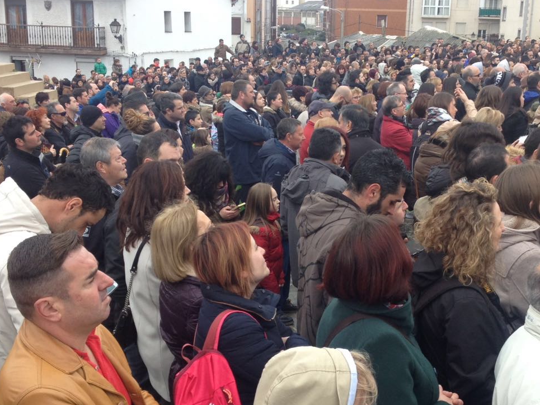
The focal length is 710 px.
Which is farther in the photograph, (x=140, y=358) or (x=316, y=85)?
(x=316, y=85)

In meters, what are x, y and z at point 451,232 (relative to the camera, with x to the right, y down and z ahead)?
(0.82, 0.13, 3.13)

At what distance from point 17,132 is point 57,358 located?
4.37 m

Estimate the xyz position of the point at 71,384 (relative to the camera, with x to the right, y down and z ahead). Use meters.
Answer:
(-0.64, 0.59, 2.30)

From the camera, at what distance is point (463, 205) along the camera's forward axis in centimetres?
317

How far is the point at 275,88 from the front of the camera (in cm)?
1127

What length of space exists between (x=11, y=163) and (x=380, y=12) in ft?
205

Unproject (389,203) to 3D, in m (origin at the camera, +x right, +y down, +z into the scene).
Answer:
(0.71, 0.01, 4.16)

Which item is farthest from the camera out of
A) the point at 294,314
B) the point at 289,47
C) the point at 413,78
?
the point at 289,47

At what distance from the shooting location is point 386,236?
8.74 feet

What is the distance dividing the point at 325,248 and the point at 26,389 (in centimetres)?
198

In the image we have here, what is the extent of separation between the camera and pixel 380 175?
4.11 metres

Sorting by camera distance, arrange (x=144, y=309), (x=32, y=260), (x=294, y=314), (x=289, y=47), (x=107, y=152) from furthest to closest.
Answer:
(x=289, y=47), (x=294, y=314), (x=107, y=152), (x=144, y=309), (x=32, y=260)

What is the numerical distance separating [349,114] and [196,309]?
433 cm

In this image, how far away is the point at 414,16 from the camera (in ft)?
213

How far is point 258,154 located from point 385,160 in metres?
3.43

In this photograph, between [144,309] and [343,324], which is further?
[144,309]

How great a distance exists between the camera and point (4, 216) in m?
3.65

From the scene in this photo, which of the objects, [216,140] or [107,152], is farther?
[216,140]

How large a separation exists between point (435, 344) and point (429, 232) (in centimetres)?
51

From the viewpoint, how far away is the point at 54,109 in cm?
970

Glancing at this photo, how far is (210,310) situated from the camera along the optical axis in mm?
2931

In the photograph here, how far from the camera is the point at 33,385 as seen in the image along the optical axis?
2.24 meters
